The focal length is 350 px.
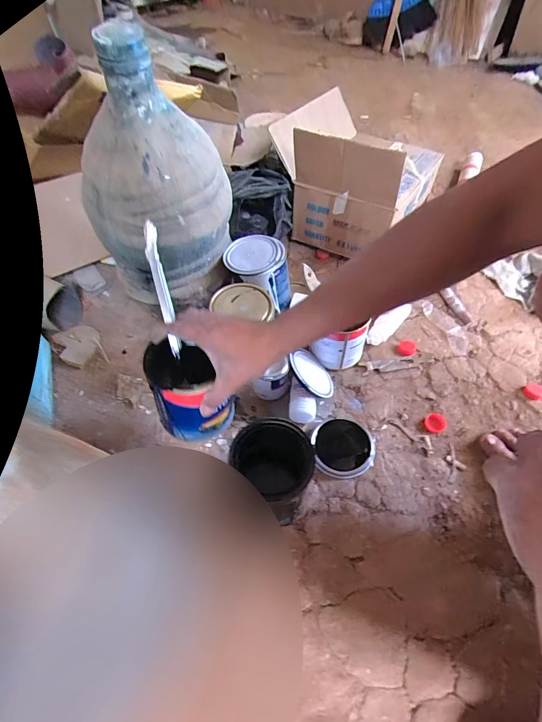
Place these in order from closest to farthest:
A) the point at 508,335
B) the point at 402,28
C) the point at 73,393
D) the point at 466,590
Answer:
the point at 466,590, the point at 73,393, the point at 508,335, the point at 402,28

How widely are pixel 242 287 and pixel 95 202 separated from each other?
24.5cm

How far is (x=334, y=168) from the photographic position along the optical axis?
0.671 metres

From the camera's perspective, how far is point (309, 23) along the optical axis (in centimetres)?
185.2

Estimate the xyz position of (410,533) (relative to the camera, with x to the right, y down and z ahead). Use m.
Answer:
(0.199, 0.246, 0.503)

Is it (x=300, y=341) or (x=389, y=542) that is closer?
(x=300, y=341)

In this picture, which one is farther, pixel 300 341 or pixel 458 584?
pixel 458 584

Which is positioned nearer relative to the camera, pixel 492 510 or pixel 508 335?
pixel 492 510

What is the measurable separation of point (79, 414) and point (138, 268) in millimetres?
273

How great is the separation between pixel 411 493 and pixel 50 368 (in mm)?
653

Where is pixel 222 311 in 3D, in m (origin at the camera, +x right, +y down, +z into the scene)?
(-0.079, -0.081, 0.582)

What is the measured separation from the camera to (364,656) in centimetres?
43.1

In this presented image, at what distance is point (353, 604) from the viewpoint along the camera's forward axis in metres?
0.460

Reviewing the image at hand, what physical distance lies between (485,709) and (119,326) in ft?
2.607

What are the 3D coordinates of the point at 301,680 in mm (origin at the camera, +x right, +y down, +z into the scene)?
(36, 383, 424)

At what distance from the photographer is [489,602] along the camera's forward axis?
0.462m

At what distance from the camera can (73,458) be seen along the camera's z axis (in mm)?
194

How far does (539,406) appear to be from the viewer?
61.7 cm

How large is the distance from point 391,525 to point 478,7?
6.843ft

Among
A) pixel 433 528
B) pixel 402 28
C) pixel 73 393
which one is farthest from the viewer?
pixel 402 28

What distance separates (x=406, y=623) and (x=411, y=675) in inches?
1.96

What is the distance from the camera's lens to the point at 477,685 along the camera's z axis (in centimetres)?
41.3

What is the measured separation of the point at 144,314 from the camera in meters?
0.736
